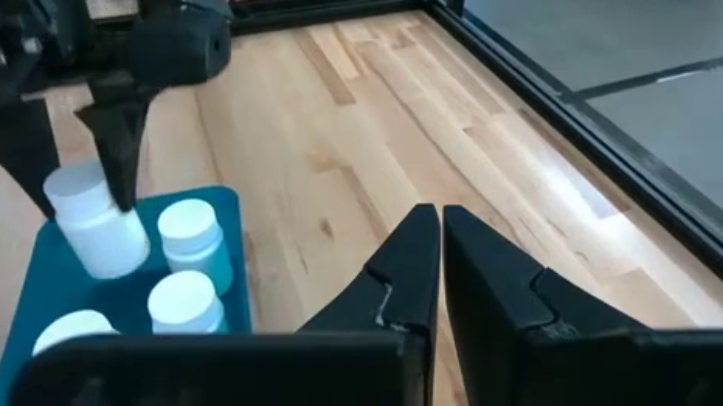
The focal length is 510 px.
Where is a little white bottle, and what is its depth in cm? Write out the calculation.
Location: (196, 251)
Edge pixels: (167, 258), (223, 241)
Size in pixels = sqrt((223 - 167)^2 + (258 - 241)^2) = 59 px
True size: about 3.6 cm
Distance from the camera = focal length * true size / size in pixels = 510 * 3.6 / 59 = 31.1 cm
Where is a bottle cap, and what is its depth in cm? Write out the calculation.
Location: (182, 304)
Edge pixels: (148, 301), (219, 301)
Size in pixels = 219 - 148 = 71 px
True size: about 3.8 cm
Distance from the camera = focal length * true size / size in pixels = 510 * 3.8 / 71 = 27.3 cm
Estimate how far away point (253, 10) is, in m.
0.694
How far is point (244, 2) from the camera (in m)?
0.716
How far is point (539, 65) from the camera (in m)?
2.391
